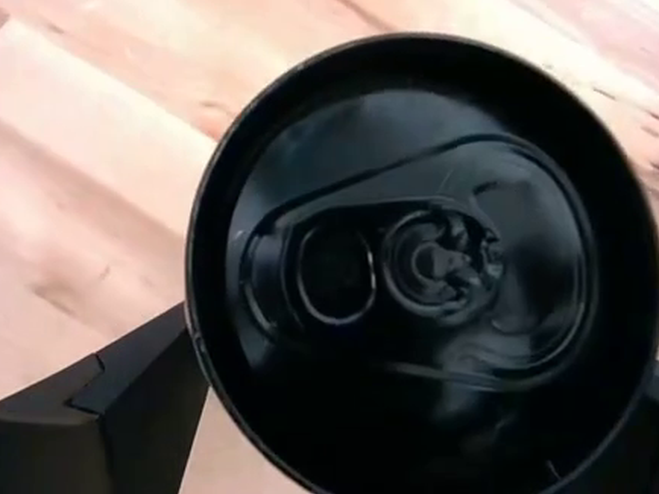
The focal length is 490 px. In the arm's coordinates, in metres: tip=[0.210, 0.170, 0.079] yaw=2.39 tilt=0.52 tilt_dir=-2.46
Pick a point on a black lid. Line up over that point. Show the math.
Black lid: at (425, 259)
Going straight down, the gripper lands at: (358, 309)
Error right in the image ≈ 0.007 m
Error up in the image ≈ 0.008 m
Image right, in the arm's axes = (cos(yaw), sin(yaw)) = (cos(2.39), sin(2.39)) = (-0.731, 0.683)
Image up, in the arm's axes = (-sin(yaw), cos(yaw)) = (-0.683, -0.731)
Move = error right × image right + error up × image up = 0.007 × (-0.731, 0.683) + 0.008 × (-0.683, -0.731) = (-0.011, -0.001) m
New position = tip + move = (0.210, 0.170) + (-0.011, -0.001) = (0.199, 0.169) m
Distance to move = √((-0.011)² + (-0.001)²) = 0.011 m
Lined up already (within 0.02 m)? 0.011 < 0.02, so yes
